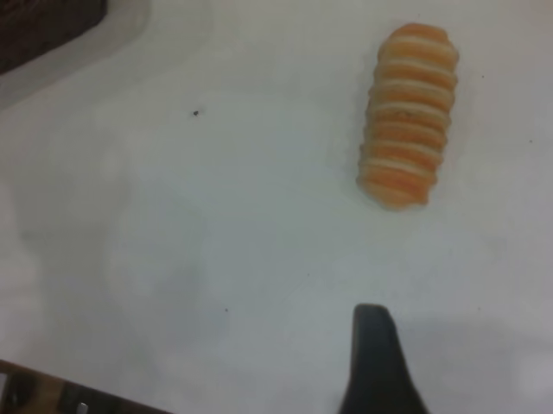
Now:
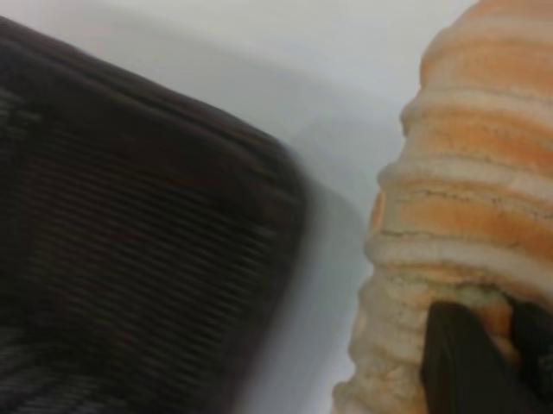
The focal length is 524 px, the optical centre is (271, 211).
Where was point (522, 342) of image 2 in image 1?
on the gripper
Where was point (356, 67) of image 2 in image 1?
out of view
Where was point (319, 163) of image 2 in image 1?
out of view
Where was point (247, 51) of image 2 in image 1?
out of view
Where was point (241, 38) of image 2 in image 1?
out of view
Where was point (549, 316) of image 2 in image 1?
on the gripper
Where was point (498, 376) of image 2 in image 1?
on the gripper
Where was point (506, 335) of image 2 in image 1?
on the gripper
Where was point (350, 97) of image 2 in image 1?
out of view
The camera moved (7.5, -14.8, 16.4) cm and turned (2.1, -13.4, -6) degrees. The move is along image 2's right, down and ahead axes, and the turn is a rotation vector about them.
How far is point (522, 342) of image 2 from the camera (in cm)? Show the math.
Match in image 1: it moves with the camera, so can't triangulate
Depth ≈ 11.5 cm
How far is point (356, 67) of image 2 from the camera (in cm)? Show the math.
Match in image 1: out of view, so can't triangulate
Depth ≈ 32.4 cm
